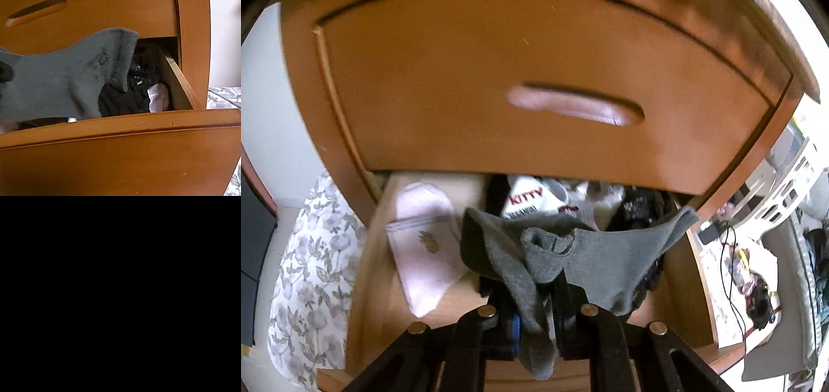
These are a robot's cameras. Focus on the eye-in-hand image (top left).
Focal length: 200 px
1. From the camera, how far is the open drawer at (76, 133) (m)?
The depth is 0.109 meters.
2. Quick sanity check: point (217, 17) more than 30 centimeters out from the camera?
yes
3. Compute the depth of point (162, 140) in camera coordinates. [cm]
Around 10.7 centimeters.
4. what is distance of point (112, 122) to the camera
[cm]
11.1 centimeters from the camera.
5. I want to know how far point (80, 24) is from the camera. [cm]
Roughly 26.6 centimeters from the viewpoint.
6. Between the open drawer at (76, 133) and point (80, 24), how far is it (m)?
They're about 0.203 meters apart.
